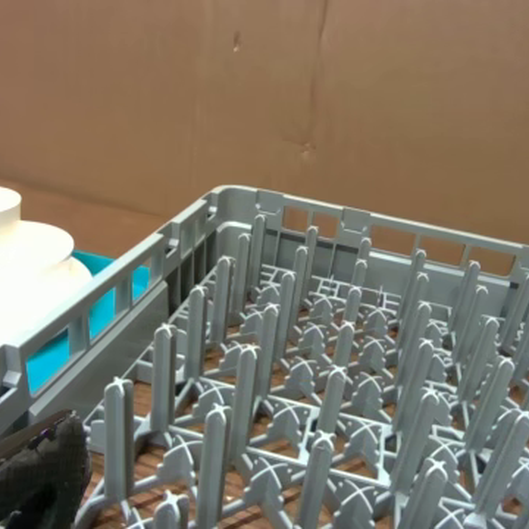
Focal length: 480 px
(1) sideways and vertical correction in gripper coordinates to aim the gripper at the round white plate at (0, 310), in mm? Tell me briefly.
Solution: The gripper should go 242mm to the left and 115mm down.
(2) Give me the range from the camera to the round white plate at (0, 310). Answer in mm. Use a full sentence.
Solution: Looking through the camera, the round white plate at (0, 310) is about 366mm away.
